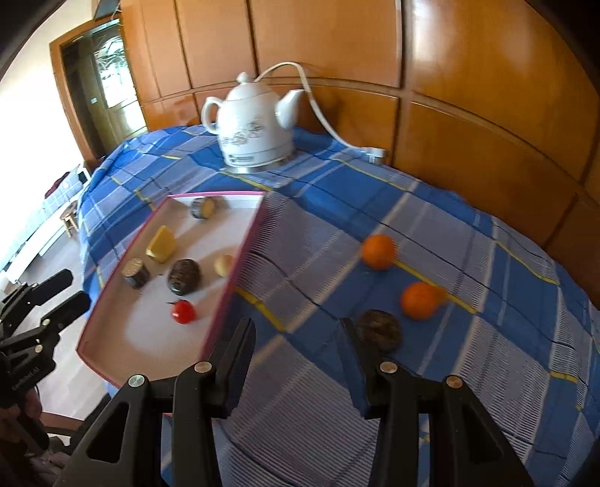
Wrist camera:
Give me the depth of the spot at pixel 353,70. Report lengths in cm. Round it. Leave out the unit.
32

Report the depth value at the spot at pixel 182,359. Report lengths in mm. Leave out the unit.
200

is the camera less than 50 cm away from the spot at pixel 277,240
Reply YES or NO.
YES

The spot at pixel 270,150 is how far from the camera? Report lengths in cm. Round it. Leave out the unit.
39

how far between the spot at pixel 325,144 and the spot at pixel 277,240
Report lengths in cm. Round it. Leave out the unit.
32

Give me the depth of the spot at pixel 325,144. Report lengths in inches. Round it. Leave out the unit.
19

